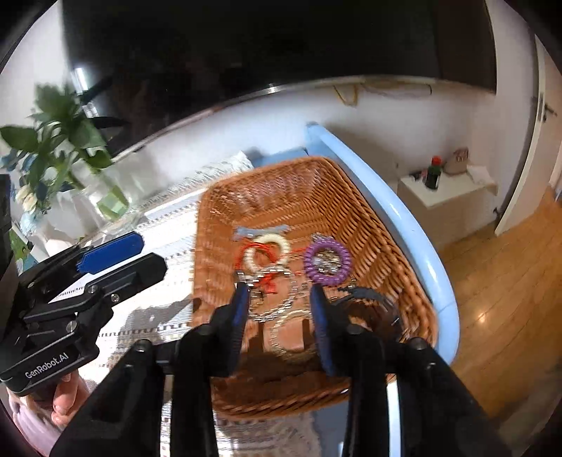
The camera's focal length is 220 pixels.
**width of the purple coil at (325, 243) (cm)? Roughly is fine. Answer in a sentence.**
Side to side, the width of the purple coil at (325, 243) is about 5 cm.

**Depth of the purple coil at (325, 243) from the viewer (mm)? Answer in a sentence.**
The estimated depth of the purple coil at (325, 243) from the camera is 237 mm.

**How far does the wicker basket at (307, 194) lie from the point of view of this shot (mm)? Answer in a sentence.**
Measured from the camera, the wicker basket at (307, 194) is 323 mm away.

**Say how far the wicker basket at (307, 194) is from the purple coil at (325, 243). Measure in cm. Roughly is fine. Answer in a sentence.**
distance from the wicker basket at (307, 194) to the purple coil at (325, 243) is roughly 11 cm

